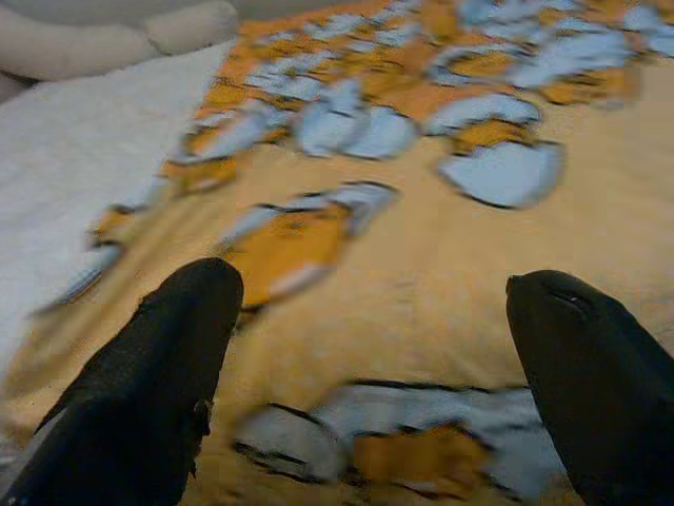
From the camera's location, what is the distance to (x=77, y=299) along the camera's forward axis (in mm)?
418

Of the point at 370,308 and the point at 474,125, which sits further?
the point at 474,125

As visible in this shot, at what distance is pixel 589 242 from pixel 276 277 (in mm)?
272

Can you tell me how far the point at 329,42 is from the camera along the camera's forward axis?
964 millimetres

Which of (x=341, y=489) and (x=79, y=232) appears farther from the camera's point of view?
(x=79, y=232)

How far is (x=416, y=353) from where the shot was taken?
1.133 feet

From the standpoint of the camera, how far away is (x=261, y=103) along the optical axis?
0.709 meters

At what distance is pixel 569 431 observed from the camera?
0.078 meters

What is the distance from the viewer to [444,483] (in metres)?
0.388

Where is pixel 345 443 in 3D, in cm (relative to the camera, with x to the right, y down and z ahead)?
(0.5, 16.1, 37.0)

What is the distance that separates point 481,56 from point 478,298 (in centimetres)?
54.7

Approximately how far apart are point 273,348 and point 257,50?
0.898 metres

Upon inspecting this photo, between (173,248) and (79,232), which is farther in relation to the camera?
(79,232)

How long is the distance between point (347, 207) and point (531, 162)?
0.199m

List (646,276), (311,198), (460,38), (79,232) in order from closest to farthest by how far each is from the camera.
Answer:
(646,276)
(311,198)
(79,232)
(460,38)

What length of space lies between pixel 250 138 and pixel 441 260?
1.142 ft

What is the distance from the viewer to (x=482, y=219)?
1.315ft

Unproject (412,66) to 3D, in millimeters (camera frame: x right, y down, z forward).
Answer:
(123, -324, 731)

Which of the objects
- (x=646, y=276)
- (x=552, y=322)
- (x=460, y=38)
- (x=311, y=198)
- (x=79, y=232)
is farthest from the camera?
(x=460, y=38)

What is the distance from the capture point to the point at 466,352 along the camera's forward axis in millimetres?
339

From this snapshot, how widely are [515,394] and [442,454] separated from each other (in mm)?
84

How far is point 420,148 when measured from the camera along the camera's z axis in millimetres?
515

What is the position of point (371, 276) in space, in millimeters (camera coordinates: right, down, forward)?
(27, 18, 374)
